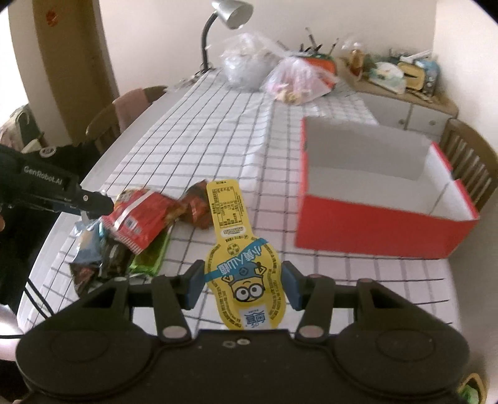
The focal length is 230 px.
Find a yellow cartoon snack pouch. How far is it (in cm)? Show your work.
Location: (242, 268)
Opposite edges: (205, 259), (275, 250)
Size in pixels = sqrt((275 - 205)^2 + (259 - 250)^2) = 71 px
Physical size ≈ 4.3 cm
Depth = focal length * physical size / size in pixels = 230 * 4.3 / 71 = 13.9 cm
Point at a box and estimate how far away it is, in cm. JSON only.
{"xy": [379, 191], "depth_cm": 38.9}
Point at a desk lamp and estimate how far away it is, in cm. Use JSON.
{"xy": [234, 13], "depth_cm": 61.2}
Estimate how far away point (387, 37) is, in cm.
75.1
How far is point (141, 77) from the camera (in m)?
1.070
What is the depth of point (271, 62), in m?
0.677
